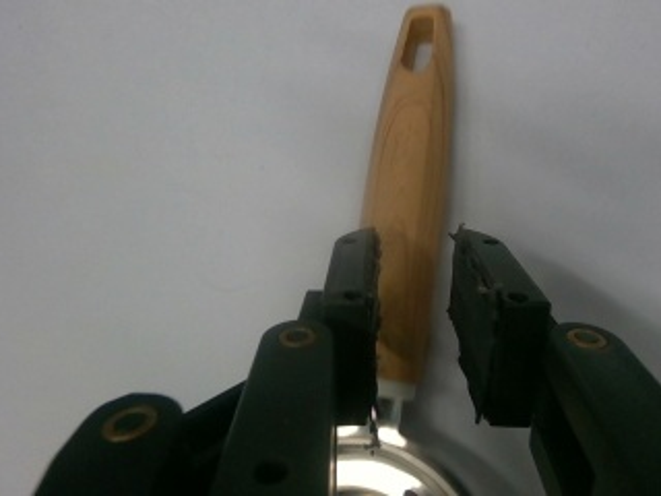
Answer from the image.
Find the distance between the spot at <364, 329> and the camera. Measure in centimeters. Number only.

7.6

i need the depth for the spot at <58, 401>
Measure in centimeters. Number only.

16.2

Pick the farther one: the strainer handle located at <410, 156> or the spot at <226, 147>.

spot at <226, 147>

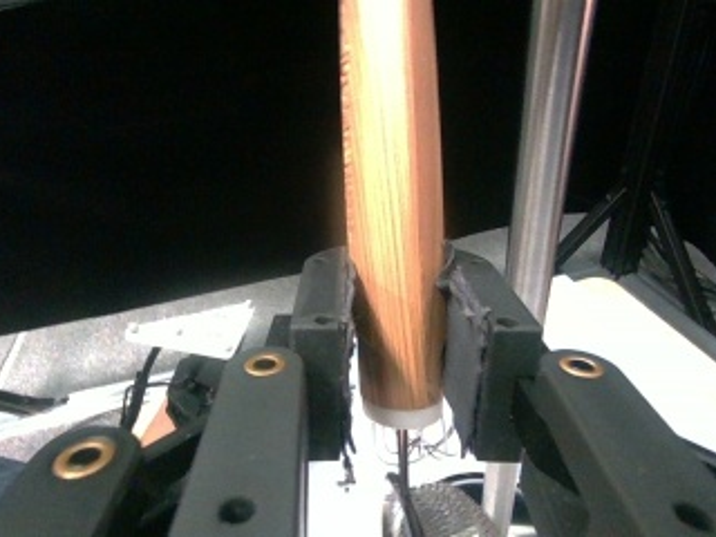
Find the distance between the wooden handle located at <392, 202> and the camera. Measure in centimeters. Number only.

9.5

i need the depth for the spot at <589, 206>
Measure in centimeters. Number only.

157.8

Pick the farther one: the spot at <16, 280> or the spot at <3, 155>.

spot at <16, 280>

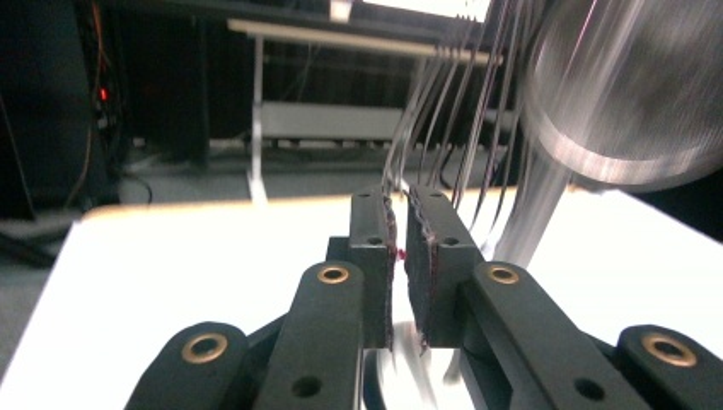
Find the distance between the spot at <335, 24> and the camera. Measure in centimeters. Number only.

99.6

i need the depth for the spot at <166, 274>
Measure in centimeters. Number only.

31.1

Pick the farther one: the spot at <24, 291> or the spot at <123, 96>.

spot at <123, 96>

